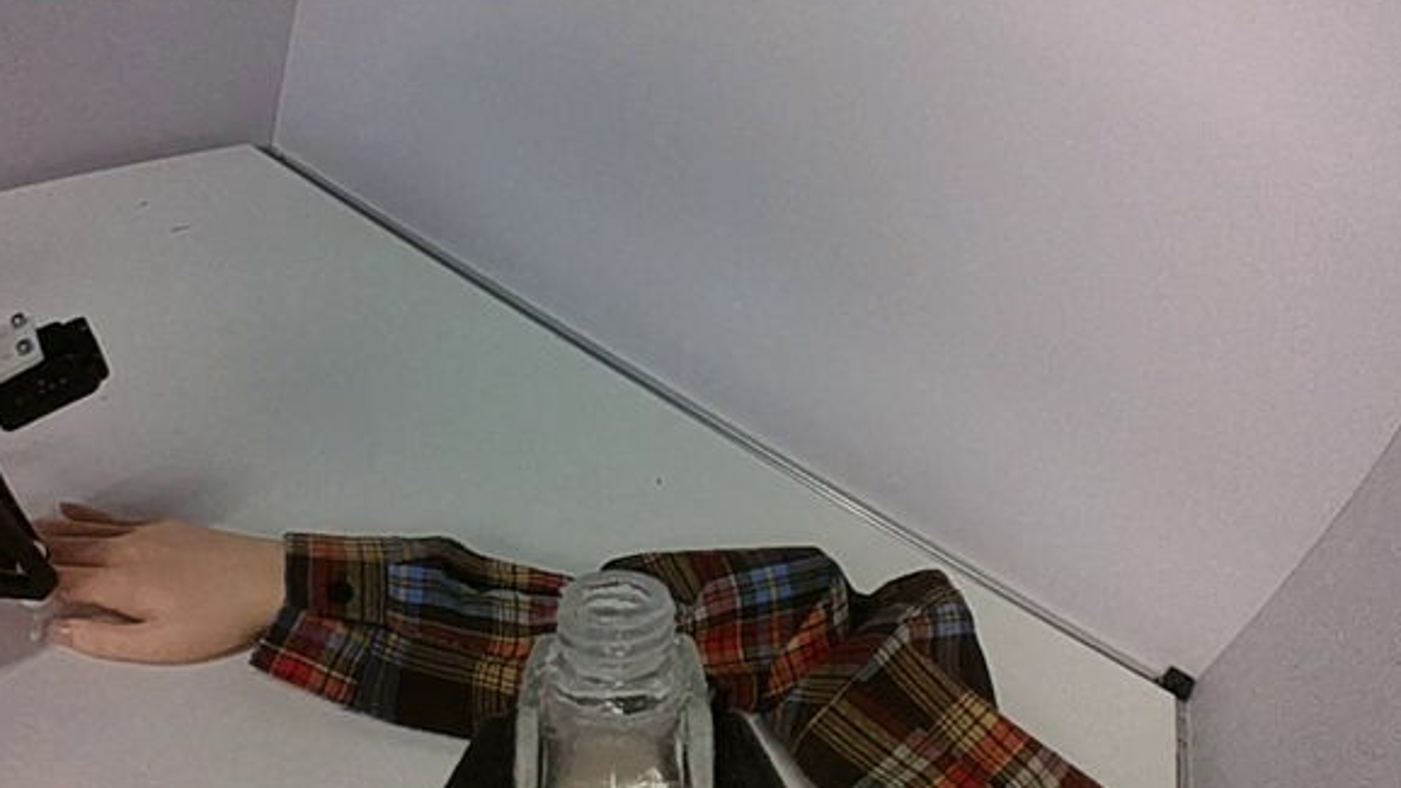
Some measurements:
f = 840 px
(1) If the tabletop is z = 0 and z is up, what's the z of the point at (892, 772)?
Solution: 0.060 metres
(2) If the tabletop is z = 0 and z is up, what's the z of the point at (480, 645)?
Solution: 0.030 metres
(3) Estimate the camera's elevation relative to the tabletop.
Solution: 0.368 metres
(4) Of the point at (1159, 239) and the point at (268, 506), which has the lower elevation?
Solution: the point at (268, 506)
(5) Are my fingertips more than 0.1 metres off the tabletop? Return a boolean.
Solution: true
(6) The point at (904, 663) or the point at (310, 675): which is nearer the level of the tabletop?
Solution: the point at (310, 675)
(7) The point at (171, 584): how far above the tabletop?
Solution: 0.033 metres
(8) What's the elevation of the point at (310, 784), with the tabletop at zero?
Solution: 0.000 metres
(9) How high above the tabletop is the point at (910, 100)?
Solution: 0.309 metres
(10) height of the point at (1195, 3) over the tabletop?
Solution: 0.470 metres
